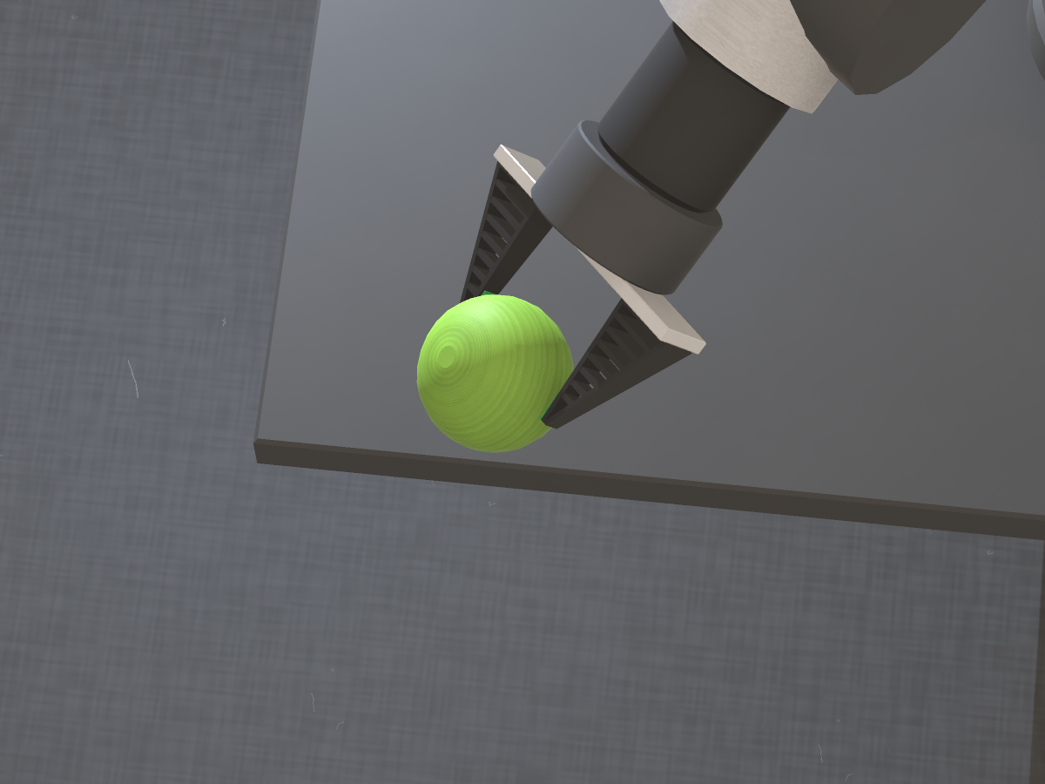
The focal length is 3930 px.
(1) Could you estimate how far the surface at column 684, row 233 is from the camera? Use a full sentence.
Solution: The surface at column 684, row 233 appears at a camera distance of 5.0 feet.
(2) Would you say the surface at column 104, row 103 or the surface at column 1043, row 77 is farther from the camera? Use a full sentence.
Solution: Comparing the surface at column 1043, row 77 and the surface at column 104, row 103, the more distant object is the surface at column 104, row 103.
(3) Say which is more distant from the camera: the surface at column 255, row 322 or the surface at column 691, row 147. Use a full sentence.
Solution: Comparing the surface at column 255, row 322 with the surface at column 691, row 147, the object at greater depth is the surface at column 255, row 322.
(4) the depth at the surface at column 595, row 114? Use a full sentence.
Solution: Measured from the camera, the surface at column 595, row 114 is 6.3 feet away.
(5) How far away from the viewer does the surface at column 226, row 375 sit? Use a full sentence.
Solution: From where the picture was taken, the surface at column 226, row 375 is about 9.5 feet away.
(6) Roughly how far is the surface at column 595, row 114 from the surface at column 255, row 322 in the actual scene? Use a full sentence.
Solution: Taking depth into account, the surface at column 595, row 114 and the surface at column 255, row 322 are 3.4 feet apart.
